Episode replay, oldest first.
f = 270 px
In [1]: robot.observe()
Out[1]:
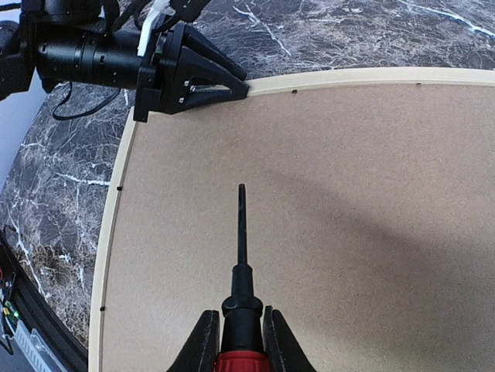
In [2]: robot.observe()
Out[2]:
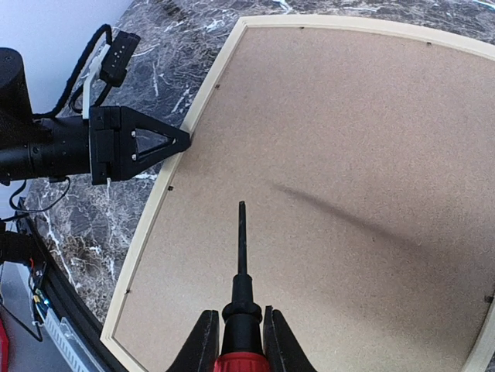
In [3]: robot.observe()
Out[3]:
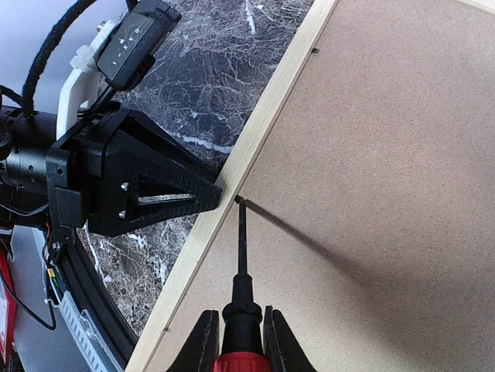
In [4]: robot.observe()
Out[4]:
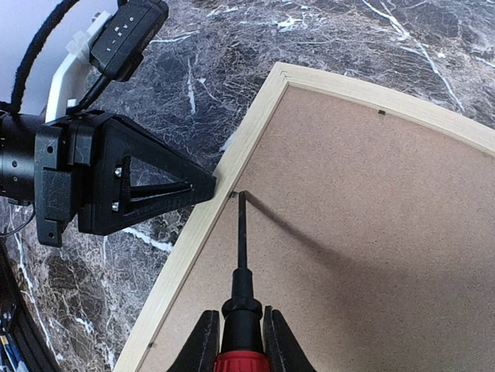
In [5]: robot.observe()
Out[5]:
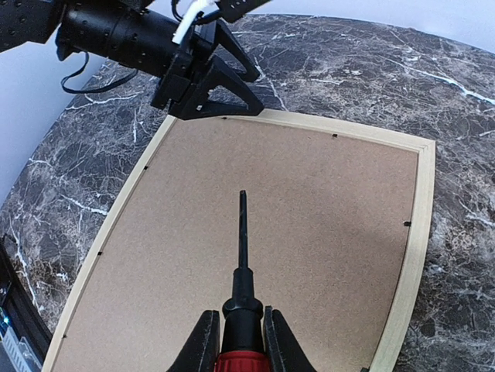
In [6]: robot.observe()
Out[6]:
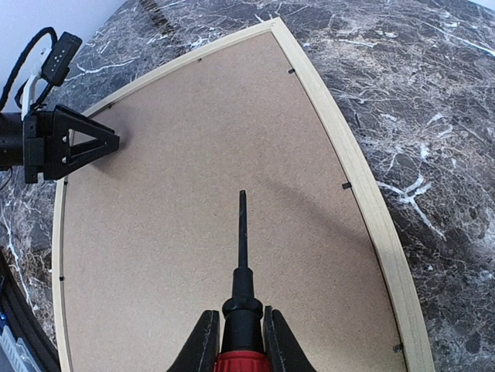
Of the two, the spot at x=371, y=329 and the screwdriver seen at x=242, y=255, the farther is the spot at x=371, y=329.
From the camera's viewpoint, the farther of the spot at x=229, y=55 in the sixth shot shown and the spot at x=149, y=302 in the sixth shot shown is the spot at x=229, y=55 in the sixth shot shown.
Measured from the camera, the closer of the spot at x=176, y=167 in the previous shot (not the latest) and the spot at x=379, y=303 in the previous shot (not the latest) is the spot at x=379, y=303 in the previous shot (not the latest).
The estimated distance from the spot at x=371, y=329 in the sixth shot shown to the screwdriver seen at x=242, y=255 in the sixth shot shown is 4.6 in.
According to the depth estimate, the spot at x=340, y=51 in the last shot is 10.3 in from the camera.
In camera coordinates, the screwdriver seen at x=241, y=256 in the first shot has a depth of 4.6 in.
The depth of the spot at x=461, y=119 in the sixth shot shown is 7.5 in.
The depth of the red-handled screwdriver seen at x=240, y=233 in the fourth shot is 5.4 in.
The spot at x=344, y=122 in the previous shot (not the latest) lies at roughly 10.9 in from the camera.
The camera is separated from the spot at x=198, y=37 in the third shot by 10.8 in.
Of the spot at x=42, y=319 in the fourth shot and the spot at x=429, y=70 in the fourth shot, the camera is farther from the spot at x=42, y=319 in the fourth shot.
